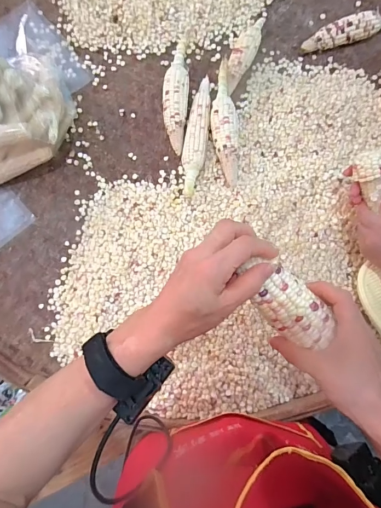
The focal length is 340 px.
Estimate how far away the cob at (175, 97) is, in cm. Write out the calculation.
Edge pixels: (179, 40), (179, 156)
True span ≈ 22.9 cm
Apparent span = 156 − 40 = 116 px
Distance = focal length × true span / apparent span = 340 × 22.9 / 116 = 67.1 cm
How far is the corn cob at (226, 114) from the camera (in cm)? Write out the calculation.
Edge pixels: (220, 62), (235, 183)
True span ≈ 23.6 cm
Apparent span = √((235 − 220)² + (183 − 62)²) = 122 px
Distance = focal length × true span / apparent span = 340 × 23.6 / 122 = 65.8 cm
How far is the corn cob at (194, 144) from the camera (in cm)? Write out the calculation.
Edge pixels: (207, 75), (186, 197)
True span ≈ 23.9 cm
Apparent span = √((207 − 186)² + (197 − 75)²) = 124 px
Distance = focal length × true span / apparent span = 340 × 23.9 / 124 = 65.5 cm
